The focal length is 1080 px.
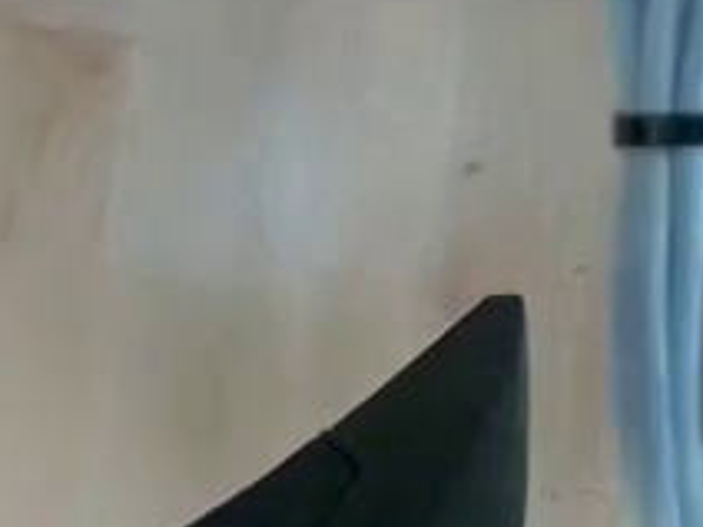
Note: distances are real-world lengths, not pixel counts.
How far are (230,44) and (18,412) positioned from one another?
6.3 cm

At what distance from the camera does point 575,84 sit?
16.5 centimetres

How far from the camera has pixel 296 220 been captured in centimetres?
17.0

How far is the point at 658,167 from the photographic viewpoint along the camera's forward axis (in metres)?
0.111

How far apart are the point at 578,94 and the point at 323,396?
0.061 meters

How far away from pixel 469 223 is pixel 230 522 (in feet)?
0.346

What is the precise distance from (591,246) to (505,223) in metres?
0.014

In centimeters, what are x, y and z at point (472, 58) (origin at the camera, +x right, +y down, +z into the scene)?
(1.9, -3.2, 16.7)

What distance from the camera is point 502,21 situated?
16.6 cm

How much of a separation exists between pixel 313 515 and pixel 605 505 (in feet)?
0.366

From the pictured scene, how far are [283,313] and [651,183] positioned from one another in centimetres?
7.4

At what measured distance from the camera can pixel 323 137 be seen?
0.555ft

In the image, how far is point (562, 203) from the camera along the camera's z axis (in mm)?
166

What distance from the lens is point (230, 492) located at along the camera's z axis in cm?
17.3

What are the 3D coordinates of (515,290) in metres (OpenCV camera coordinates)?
(0.026, 0.004, 0.168)

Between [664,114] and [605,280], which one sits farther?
[605,280]

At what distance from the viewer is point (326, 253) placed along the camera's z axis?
170 millimetres

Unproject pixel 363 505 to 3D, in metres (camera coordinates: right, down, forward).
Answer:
(0.001, 0.015, 0.068)

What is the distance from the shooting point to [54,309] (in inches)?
6.86
